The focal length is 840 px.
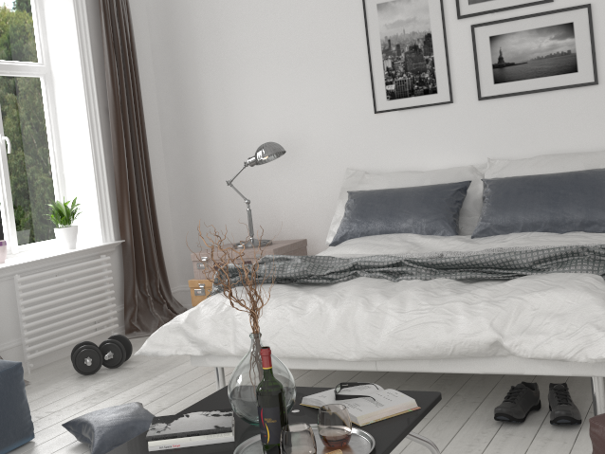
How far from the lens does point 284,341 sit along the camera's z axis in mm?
3614

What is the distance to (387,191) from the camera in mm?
5340

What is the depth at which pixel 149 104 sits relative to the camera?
6474mm

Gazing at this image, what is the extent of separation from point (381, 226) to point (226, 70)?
193cm

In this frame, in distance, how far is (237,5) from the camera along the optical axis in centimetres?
616

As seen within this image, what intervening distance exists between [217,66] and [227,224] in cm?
120

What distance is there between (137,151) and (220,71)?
34.5 inches

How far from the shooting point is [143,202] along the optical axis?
6.12 m

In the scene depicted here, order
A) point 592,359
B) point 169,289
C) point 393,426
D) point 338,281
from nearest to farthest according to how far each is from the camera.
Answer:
point 393,426 < point 592,359 < point 338,281 < point 169,289

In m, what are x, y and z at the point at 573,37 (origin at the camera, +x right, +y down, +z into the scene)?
(1.64, -1.15, 5.20)

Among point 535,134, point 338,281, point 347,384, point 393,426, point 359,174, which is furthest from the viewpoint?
point 359,174

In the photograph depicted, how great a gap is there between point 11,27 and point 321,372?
326 cm

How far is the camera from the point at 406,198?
5213 mm

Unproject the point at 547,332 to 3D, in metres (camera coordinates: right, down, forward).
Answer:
(0.89, 0.38, 3.15)

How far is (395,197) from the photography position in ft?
17.2

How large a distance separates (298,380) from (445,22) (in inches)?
103

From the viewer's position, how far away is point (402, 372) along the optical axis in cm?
426

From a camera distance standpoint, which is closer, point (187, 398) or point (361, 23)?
point (187, 398)

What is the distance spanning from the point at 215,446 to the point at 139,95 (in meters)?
4.18

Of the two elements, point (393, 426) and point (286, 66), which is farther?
point (286, 66)

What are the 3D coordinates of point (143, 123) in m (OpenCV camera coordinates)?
(-1.19, -0.77, 6.22)

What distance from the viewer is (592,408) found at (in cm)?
347

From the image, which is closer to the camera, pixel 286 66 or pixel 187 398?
pixel 187 398
